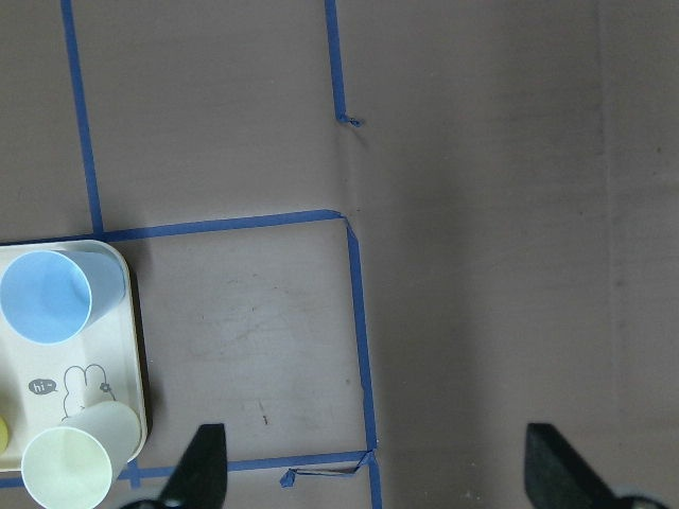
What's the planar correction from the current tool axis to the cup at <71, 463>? 26.6 centimetres to the left; 16.8 centimetres down
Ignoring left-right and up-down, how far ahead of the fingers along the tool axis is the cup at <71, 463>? 27.7 centimetres
